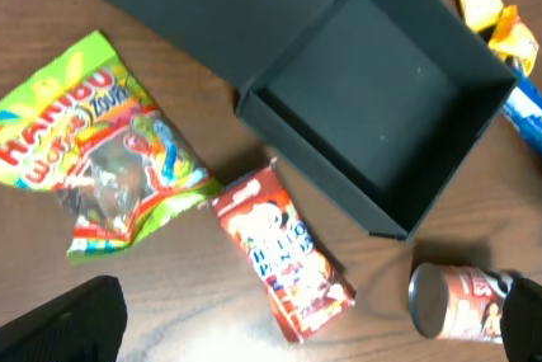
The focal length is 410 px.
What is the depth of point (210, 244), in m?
0.375
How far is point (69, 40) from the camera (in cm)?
36.1
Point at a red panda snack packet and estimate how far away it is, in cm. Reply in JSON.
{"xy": [311, 296], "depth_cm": 34.7}
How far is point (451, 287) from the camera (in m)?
0.365
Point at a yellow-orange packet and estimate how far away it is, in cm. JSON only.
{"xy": [514, 43], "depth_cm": 45.2}
